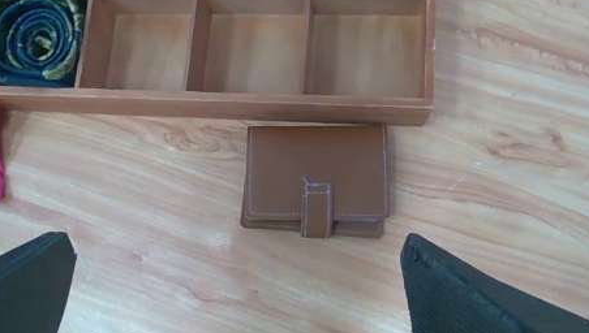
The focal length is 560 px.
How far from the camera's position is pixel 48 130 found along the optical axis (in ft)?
1.49

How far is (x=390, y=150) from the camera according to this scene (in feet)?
1.40

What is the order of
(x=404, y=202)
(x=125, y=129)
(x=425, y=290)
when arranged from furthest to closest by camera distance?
(x=125, y=129) > (x=404, y=202) > (x=425, y=290)

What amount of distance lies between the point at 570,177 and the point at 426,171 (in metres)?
0.10

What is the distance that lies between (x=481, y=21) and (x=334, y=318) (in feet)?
0.82

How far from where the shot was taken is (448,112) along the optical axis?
427 millimetres

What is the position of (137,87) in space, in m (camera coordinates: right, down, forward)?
(-0.128, -0.064, 0.448)

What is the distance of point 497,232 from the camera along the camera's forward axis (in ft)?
1.34

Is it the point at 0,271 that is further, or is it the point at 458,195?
the point at 458,195

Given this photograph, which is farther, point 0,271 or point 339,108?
point 339,108

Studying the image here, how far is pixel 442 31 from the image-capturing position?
0.44 metres

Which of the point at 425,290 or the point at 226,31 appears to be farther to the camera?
the point at 226,31

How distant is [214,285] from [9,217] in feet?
0.59

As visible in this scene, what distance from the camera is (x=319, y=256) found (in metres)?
0.41

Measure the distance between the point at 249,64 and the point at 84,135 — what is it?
14.8 cm

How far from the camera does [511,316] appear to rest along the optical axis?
9.1 centimetres

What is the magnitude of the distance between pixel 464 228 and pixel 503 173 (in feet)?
0.16

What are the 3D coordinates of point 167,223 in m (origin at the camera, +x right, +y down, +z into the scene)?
(-0.099, 0.044, 0.429)

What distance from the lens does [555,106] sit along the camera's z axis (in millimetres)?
421

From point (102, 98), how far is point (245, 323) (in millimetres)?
197

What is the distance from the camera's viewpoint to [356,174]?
409 mm

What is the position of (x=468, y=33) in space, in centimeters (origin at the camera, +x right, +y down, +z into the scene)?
(13.1, -10.2, 43.8)

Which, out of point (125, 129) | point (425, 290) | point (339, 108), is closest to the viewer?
point (425, 290)
